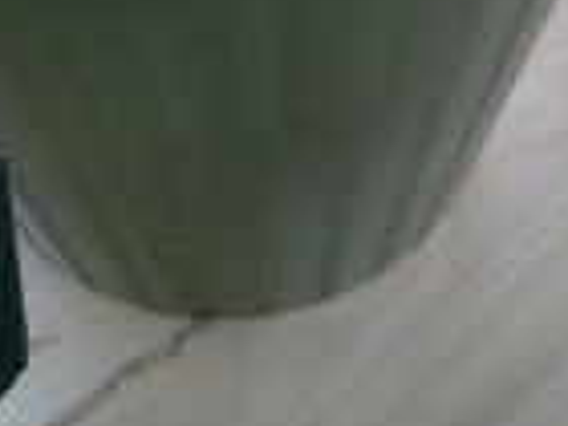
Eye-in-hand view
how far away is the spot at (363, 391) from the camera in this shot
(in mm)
247 mm
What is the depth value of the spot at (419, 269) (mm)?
263 mm
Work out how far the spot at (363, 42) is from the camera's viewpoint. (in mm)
144 mm
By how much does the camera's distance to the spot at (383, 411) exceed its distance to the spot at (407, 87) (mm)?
80 mm
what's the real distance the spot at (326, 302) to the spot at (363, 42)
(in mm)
128 mm
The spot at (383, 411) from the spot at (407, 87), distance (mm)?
112 mm
